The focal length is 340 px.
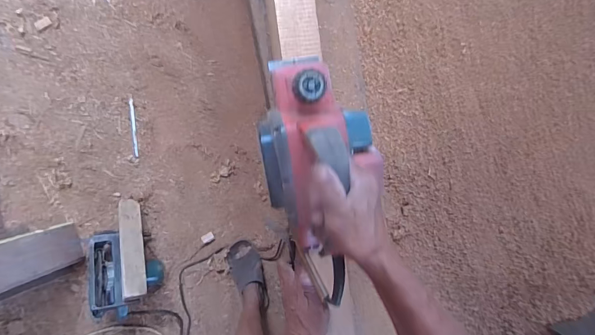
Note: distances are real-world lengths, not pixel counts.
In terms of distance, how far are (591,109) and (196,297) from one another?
1256 mm

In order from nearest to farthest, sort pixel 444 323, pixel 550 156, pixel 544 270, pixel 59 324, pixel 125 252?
1. pixel 444 323
2. pixel 550 156
3. pixel 544 270
4. pixel 125 252
5. pixel 59 324

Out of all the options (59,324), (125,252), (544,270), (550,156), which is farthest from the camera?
(59,324)

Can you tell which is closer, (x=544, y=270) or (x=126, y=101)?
(x=544, y=270)

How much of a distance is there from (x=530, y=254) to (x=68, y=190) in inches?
54.22

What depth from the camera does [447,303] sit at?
3.383ft

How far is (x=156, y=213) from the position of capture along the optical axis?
1220 millimetres

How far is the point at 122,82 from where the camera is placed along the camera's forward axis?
3.899 feet

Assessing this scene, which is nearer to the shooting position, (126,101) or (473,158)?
(473,158)

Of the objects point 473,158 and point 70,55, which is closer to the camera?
point 473,158

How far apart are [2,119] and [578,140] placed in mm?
1608

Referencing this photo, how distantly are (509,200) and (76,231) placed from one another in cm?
129.1

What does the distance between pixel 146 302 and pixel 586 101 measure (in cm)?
136.4

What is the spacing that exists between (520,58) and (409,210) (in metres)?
0.411

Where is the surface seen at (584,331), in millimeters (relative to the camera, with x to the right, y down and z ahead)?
(729, 416, 865)

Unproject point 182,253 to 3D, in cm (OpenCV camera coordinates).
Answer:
(-41.4, 31.0, 124.2)

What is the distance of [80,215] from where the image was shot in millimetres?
1178

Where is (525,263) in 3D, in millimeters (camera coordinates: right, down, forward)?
(552, 232, 824)

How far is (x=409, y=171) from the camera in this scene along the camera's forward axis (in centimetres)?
80.8

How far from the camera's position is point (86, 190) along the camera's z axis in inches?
46.48

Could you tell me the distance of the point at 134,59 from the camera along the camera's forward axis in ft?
3.891

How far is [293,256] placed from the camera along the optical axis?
0.577m

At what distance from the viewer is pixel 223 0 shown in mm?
1187
